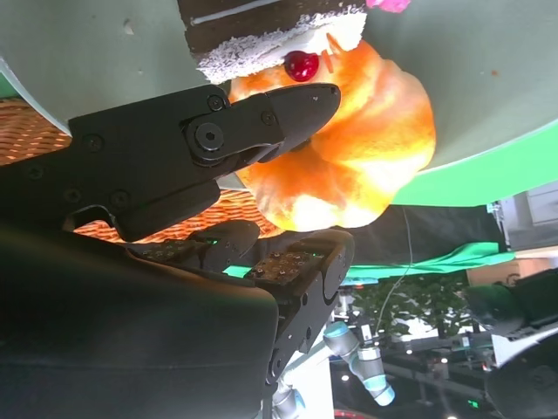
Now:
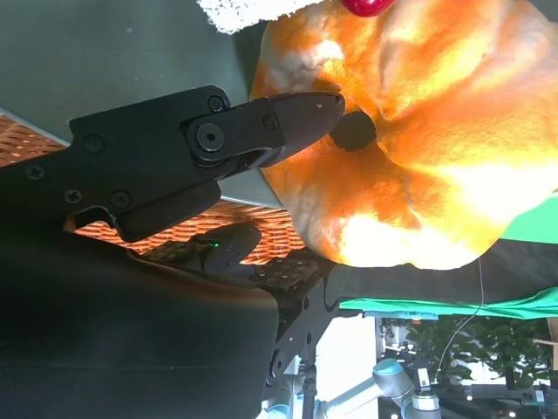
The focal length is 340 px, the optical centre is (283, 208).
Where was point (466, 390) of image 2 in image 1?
[406, 346]
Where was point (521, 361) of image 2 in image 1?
[450, 313]
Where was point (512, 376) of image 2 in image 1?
[442, 327]
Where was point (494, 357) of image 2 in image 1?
[428, 312]
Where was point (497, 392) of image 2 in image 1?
[431, 343]
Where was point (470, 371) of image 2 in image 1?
[408, 327]
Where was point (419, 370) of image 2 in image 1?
[363, 327]
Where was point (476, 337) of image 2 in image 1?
[412, 296]
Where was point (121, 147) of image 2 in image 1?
on the gripper
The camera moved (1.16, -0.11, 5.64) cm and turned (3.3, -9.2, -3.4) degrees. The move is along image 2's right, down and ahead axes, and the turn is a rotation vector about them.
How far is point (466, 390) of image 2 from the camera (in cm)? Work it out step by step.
Same point in image 1: (406, 346)
Lens distortion: small
Corrected for the turn = (406, 346) rotated by (-3.3, 9.2, 3.4) degrees = (466, 391)
Parallax in y = 391 - 390 = 1 px, too small to triangulate
Estimated depth: about 466.6 cm
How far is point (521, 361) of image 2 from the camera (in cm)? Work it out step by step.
Same point in image 1: (450, 313)
Lens distortion: small
Corrected for the turn = (450, 313) rotated by (-3.3, 9.2, 3.4) degrees = (521, 359)
Parallax in y = 359 - 361 = -2 px, too small to triangulate
Estimated depth: about 367.3 cm
